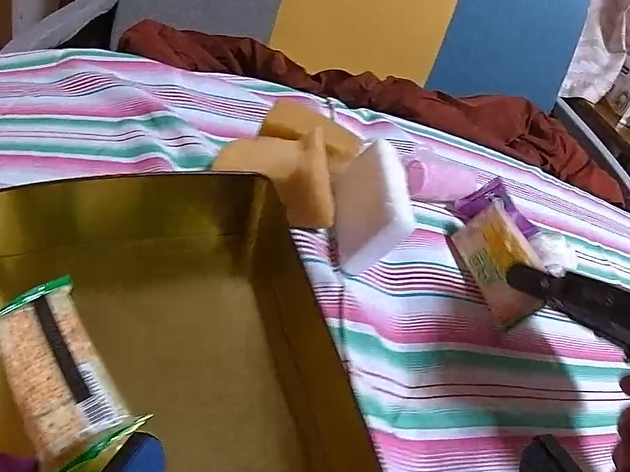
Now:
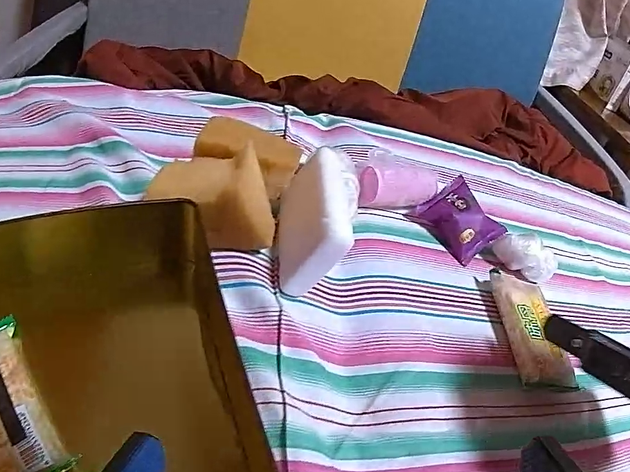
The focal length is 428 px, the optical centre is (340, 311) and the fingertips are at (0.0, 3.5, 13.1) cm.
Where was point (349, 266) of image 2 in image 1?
[398, 251]
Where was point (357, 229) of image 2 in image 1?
[414, 216]
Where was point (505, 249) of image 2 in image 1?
[536, 247]
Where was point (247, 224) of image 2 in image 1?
[314, 204]
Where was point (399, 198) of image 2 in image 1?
[442, 192]
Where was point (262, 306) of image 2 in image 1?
[325, 282]
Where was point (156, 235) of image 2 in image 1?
[219, 207]
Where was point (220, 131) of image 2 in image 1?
[288, 113]
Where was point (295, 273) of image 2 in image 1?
[355, 253]
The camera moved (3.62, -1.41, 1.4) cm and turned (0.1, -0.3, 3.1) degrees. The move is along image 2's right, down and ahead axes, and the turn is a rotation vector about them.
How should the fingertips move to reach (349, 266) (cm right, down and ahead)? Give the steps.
Same point in image 1: (398, 251)
Lens distortion: small
Without the rotation = (398, 251) rotated by (-0.1, 0.3, -3.1) degrees = (397, 249)
Disparity in x = 397 - 349 = 48 px
Pixels from centre = 397 - 340 = 57 px
Depth = (focal length * move right - pixels from centre * move ahead) / disparity = (428 * 3.62 - 57 * 1.4) / 48 = (1549.36 - 79.8) / 48 = 1469.56 / 48 = 30.6 cm
Right of the camera = (x - centre x) * depth / focal length = (349 - 340) * 30.6 / 428 = 0.6 cm
Down from the camera = (y - centre y) * depth / focal length = (266 - 311) * 30.6 / 428 = -3.2 cm
From the fingertips = (right, down, depth) - fingertips = (0.6, -3.2, 30.6) - (0.0, 3.5, 13.1) = (0.6, -6.7, 17.5) cm
If I closed now, would that point be between the fingertips? no
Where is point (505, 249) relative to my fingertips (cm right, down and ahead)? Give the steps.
Same point in image 1: (536, 247)
Lens distortion: too large to triangulate
Depth by eye: about 34.0 cm
Right of the camera: about 14.0 cm
Down from the camera: about -5.3 cm
From the fingertips = (right, down, depth) - fingertips = (14.0, -5.3, 34.0) - (0.0, 3.5, 13.1) = (14.0, -8.8, 20.9) cm
If I closed now, would that point be between the fingertips? no
